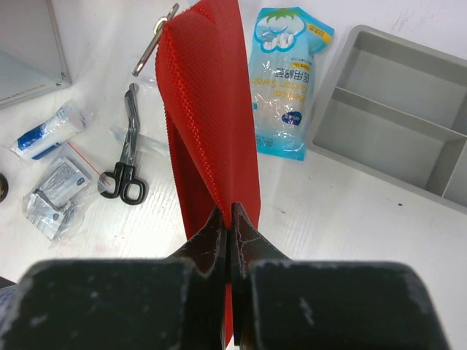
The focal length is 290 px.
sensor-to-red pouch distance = 10.3 cm
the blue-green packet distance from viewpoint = 31.9 cm
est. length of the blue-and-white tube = 9.0 cm
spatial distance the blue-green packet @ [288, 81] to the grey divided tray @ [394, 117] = 12.3 cm
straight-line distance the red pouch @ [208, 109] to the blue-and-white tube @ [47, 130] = 31.6 cm
